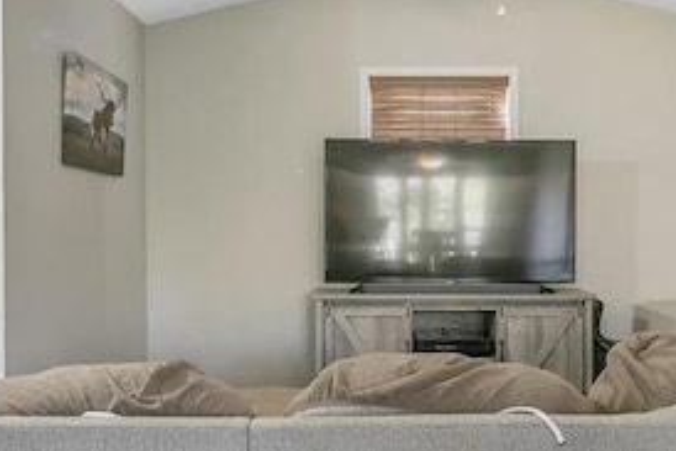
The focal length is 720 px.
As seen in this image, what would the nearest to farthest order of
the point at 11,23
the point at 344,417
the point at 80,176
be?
the point at 344,417, the point at 11,23, the point at 80,176

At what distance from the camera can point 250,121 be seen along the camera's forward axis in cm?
478

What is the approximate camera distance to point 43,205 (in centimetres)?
320

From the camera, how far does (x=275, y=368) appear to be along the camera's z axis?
15.5 feet

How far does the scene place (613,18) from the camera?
4650 mm

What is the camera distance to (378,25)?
4710 mm

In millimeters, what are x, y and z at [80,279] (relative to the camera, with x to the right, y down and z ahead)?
(-1239, 269, 3628)

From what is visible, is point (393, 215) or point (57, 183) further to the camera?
point (393, 215)

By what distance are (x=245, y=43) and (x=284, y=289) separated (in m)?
1.63

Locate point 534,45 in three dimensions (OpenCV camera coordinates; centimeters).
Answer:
(130, -118, 466)

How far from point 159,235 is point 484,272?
212 centimetres

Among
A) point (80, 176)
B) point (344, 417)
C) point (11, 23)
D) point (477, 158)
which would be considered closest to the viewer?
point (344, 417)

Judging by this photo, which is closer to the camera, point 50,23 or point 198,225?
point 50,23

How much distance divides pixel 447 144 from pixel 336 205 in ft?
2.57

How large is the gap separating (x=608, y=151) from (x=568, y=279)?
939 mm

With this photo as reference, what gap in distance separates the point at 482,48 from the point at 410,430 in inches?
143

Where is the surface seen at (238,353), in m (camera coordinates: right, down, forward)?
(-0.63, 0.84, 4.74)

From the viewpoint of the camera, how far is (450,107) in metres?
4.69

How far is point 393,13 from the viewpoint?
471cm

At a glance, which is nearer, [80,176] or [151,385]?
[151,385]

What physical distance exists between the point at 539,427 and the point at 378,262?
9.78ft

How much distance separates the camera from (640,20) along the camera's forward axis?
465cm

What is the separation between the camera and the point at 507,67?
15.3ft
